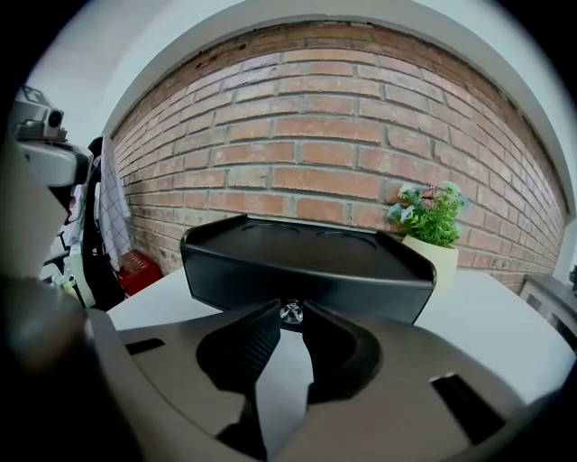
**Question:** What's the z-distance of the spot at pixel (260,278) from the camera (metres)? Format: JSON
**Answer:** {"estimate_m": 0.108}

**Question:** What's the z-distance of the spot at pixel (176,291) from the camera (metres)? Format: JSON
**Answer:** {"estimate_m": 0.144}

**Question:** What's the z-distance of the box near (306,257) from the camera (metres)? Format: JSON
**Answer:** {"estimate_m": 0.128}

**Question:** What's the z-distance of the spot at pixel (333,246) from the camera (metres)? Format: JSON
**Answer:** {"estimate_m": 0.148}

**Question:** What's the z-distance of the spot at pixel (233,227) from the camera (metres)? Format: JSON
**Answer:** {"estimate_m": 0.181}

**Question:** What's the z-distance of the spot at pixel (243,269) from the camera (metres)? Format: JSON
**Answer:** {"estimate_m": 0.109}

